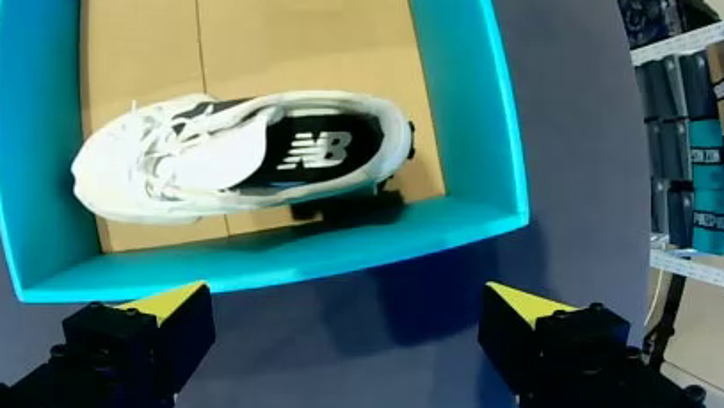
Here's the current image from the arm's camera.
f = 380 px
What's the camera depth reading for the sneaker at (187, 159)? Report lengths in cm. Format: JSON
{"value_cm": 23.9}
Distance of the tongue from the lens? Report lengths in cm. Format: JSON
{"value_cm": 22.6}
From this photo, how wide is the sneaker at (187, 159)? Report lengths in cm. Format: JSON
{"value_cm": 7.2}
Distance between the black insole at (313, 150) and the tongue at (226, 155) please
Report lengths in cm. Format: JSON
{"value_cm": 8.5}
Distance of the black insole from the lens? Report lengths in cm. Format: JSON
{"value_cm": 29.6}
